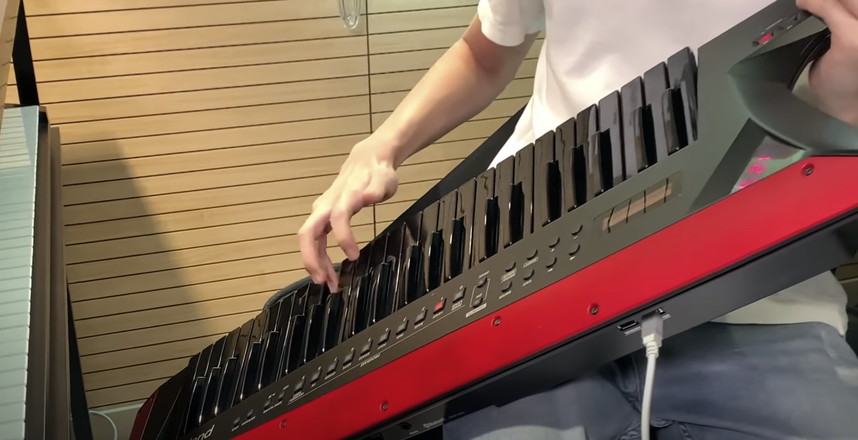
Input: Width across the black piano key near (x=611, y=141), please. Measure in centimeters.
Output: approximately 1.9 cm
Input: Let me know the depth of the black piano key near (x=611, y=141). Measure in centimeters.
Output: approximately 89.4 cm
